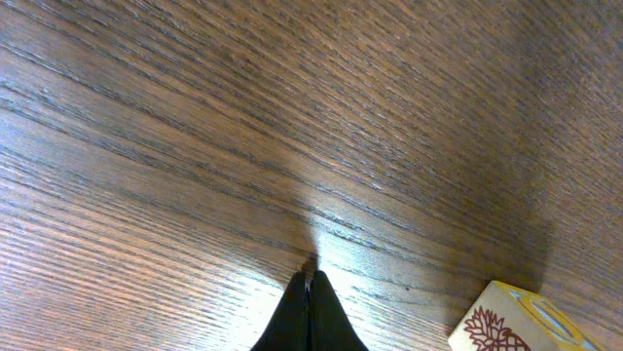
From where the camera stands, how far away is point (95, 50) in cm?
6.6

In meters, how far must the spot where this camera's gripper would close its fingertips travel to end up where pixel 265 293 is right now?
0.014

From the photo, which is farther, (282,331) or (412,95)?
(412,95)

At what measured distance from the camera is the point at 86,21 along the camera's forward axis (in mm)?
64

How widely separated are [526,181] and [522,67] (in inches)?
1.48

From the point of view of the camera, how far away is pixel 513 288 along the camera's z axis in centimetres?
11.8

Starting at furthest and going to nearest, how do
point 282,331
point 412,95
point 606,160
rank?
1. point 606,160
2. point 412,95
3. point 282,331

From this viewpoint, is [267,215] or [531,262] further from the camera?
[531,262]

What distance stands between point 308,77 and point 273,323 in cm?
5.6

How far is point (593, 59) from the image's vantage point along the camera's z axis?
92 mm

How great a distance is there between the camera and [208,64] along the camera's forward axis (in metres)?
0.071

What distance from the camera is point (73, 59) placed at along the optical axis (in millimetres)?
66

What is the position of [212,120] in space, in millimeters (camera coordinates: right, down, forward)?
(-24, -13, 76)

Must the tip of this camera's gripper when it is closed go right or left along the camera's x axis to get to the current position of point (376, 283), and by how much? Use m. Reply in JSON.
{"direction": "right", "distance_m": 0.022}

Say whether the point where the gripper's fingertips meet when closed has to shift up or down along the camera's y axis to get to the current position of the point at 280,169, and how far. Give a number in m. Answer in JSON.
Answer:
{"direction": "up", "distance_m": 0.036}

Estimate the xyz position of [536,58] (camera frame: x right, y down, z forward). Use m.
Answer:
(0.063, -0.033, 0.088)

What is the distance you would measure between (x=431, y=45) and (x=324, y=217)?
5.4 cm

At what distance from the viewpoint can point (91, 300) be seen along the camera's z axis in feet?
0.284

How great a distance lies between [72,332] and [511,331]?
136 millimetres

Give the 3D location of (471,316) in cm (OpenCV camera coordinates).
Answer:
(6.0, 5.3, 11.9)

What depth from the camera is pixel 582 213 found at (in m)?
0.114

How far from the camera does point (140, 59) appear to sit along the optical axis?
6.8 cm

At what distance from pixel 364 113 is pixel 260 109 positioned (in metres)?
0.027

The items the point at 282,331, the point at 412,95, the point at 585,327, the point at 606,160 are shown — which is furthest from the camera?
the point at 585,327

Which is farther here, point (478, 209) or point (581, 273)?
point (581, 273)

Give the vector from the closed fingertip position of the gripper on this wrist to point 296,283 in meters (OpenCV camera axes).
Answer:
(-0.003, -0.005, -0.012)

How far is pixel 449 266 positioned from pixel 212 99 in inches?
3.70
